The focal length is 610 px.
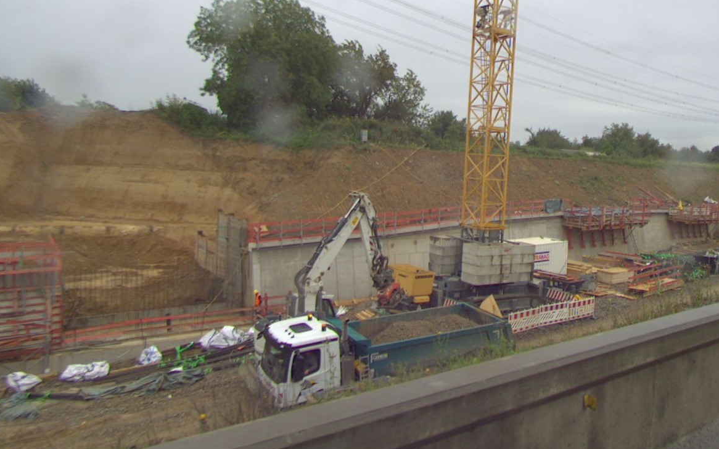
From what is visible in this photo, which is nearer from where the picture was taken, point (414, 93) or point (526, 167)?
point (526, 167)

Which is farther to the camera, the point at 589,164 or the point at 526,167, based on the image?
the point at 589,164

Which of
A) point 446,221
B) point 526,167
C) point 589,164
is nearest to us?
point 446,221

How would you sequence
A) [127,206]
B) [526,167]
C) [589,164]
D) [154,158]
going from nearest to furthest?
[127,206], [154,158], [526,167], [589,164]

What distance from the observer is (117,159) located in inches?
2228

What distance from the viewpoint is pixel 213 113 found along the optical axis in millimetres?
62737

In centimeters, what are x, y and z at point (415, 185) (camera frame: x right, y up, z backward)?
(483, 321, -5140)

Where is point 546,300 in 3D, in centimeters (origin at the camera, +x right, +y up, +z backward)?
(1065, -416, -3419)

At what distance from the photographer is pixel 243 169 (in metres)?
55.8

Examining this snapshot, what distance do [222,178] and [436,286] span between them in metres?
29.2

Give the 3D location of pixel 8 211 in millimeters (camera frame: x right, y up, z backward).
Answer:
(-26515, 1026, -49156)

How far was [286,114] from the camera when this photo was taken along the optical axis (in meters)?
60.6

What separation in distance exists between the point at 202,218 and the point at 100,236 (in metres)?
7.51

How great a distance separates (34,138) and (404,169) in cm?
3207

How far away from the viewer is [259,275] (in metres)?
36.9

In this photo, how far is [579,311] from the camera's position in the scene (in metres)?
30.9

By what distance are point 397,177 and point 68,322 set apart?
27.8 metres

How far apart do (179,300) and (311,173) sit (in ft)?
46.1

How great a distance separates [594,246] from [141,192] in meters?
40.6

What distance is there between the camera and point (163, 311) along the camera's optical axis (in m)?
36.2

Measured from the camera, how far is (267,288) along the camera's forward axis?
3708cm

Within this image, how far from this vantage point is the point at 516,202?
54639 mm
